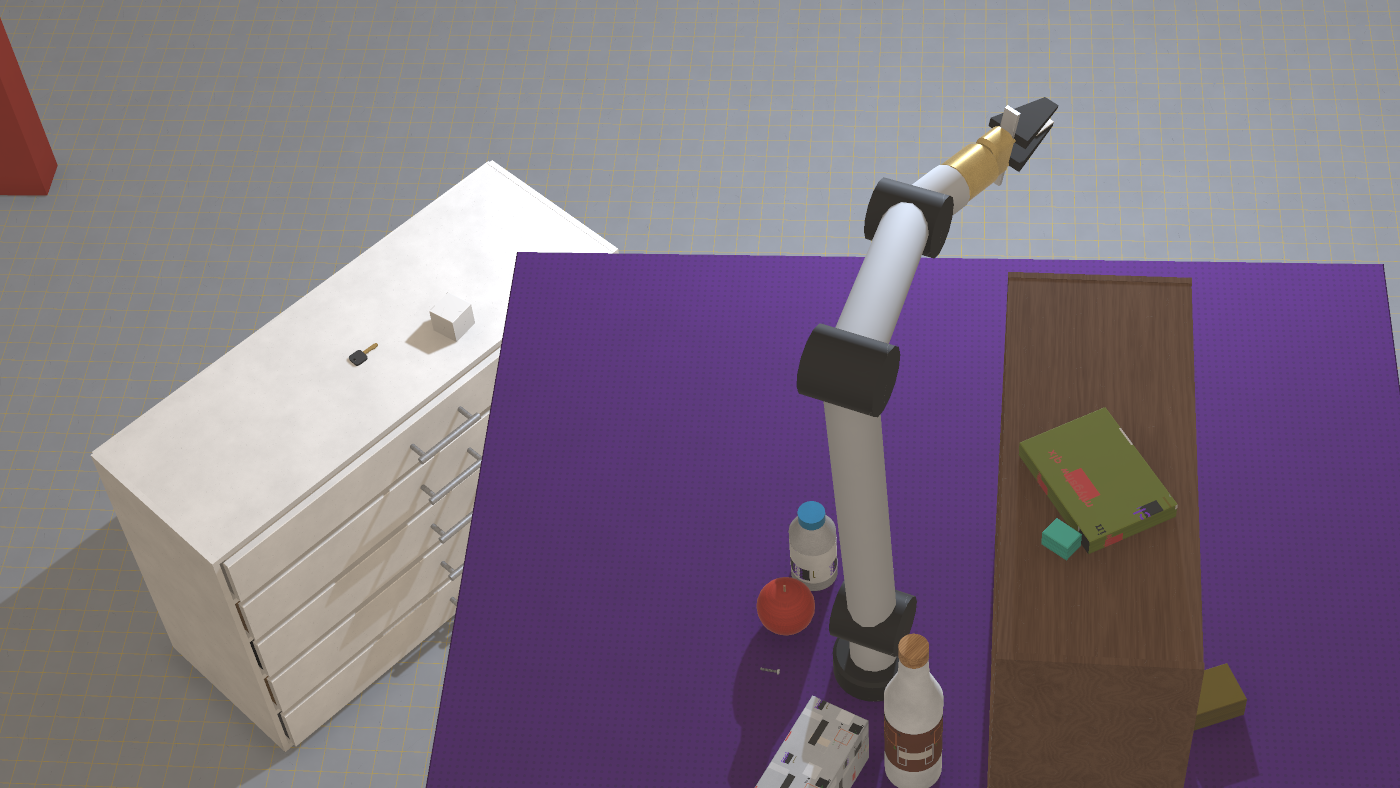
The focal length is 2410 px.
Operator: Check whether the block seen at (x=1219, y=697) lies at a greater depth than the box seen at (x=1097, y=480). Yes or no?
Robot: yes
Operator: How far does the spot at pixel (x=1134, y=366) lie from the point of view of this shot? (in meters)
Robot: 2.27 metres
Operator: How far is the bottle seen at (x=913, y=718) from me, looking through this camera? (in meters)
Robot: 2.41 metres
Operator: Who's closer to the camera, the spot at pixel (x=1166, y=492) or the spot at pixel (x=1207, y=486)?
Robot: the spot at pixel (x=1166, y=492)
